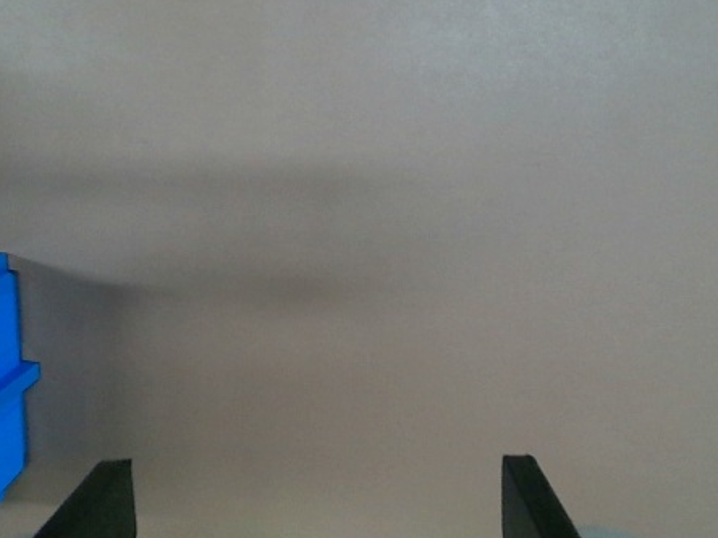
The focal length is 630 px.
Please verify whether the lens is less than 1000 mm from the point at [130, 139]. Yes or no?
Yes.
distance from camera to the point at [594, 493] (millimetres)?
641 mm.
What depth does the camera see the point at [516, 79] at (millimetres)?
534 mm.
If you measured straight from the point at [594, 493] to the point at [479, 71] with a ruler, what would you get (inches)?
17 in.
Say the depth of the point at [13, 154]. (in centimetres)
59 cm.
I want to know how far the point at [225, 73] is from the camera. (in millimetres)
552 mm.
